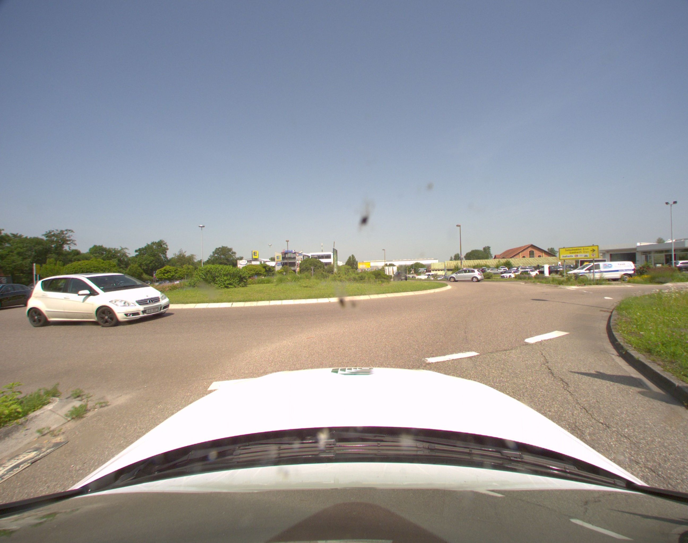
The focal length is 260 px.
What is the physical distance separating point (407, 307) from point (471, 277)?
24.3 meters

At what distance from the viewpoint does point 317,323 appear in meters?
7.13

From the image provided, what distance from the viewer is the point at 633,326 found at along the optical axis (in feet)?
18.4

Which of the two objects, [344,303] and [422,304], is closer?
[422,304]

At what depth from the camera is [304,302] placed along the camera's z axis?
36.9 ft

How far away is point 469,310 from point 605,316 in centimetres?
371

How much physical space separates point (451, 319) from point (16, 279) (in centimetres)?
9598

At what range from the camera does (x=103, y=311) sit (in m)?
7.44

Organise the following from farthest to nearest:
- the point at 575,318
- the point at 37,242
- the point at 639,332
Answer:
the point at 37,242, the point at 575,318, the point at 639,332

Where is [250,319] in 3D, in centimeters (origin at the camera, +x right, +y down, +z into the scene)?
(-300, 149, 789)

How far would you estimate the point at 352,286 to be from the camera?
17.2 metres

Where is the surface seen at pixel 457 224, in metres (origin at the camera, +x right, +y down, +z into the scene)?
(16.00, -6.55, 37.87)

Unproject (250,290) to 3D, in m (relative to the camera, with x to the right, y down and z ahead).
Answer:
(-5.85, 1.23, 15.24)

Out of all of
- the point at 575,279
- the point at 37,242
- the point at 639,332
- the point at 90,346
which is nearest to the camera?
the point at 639,332

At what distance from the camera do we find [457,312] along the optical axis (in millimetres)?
8442

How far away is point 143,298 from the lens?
8451mm

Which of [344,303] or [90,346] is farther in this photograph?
[344,303]

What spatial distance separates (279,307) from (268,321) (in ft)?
8.10

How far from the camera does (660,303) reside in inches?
313

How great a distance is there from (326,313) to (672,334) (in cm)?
767

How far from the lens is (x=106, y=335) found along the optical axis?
6.46m

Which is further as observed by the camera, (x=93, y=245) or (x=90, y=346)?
(x=93, y=245)

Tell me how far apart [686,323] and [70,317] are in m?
16.4
